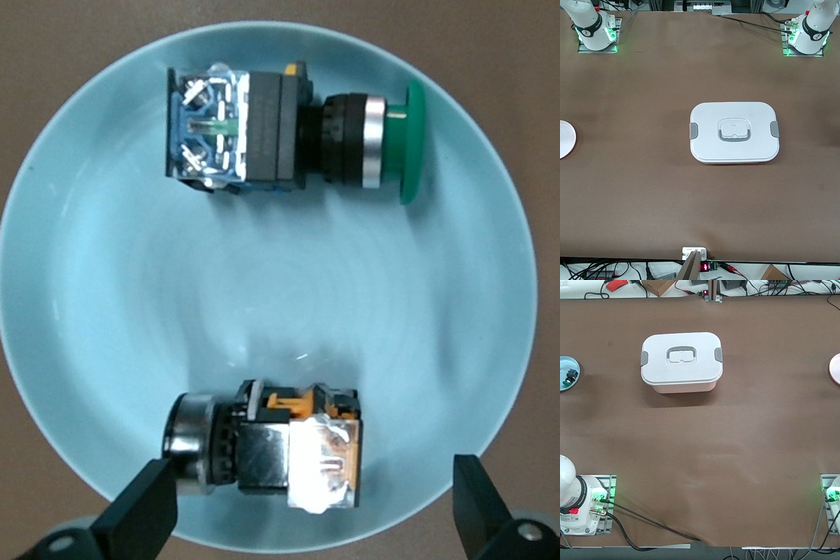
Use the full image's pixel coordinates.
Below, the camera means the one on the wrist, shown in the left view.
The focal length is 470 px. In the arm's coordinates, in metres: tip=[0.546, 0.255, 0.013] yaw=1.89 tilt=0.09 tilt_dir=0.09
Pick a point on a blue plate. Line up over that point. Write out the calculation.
Blue plate: pixel (64, 222)
Going straight down, the gripper lands at: (317, 466)
Gap right in the picture ~ -0.091 m
Gap up in the picture ~ 0.086 m
Picture right, in the arm's axes = (cos(yaw), sin(yaw)) = (cos(1.89), sin(1.89)) = (-0.314, 0.949)
Picture up, in the arm's axes = (-sin(yaw), cos(yaw)) = (-0.949, -0.314)
Move = gap right * picture right + gap up * picture up = -0.091 * (-0.314, 0.949) + 0.086 * (-0.949, -0.314) = (-0.053, -0.113) m
Target = tip + move = (0.546, 0.255) + (-0.053, -0.113) = (0.493, 0.142) m
Length of the move = sqrt((-0.053)**2 + (-0.113)**2) = 0.125 m
Lined up already (within 0.02 m)? 0.125 >= 0.02, so no
